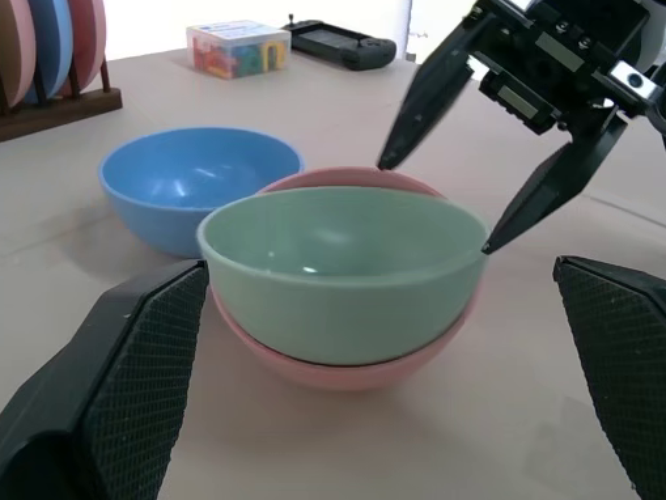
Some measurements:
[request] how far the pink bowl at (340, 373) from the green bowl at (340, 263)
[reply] about 95 millimetres
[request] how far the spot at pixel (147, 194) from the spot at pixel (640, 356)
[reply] about 339 millimetres
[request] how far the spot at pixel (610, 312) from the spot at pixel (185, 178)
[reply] about 346 millimetres
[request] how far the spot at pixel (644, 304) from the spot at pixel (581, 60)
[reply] about 154 millimetres
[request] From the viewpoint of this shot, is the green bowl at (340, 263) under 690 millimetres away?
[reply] yes
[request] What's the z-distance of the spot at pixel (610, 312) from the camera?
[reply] about 83 millimetres
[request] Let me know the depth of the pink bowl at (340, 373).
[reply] about 217 millimetres
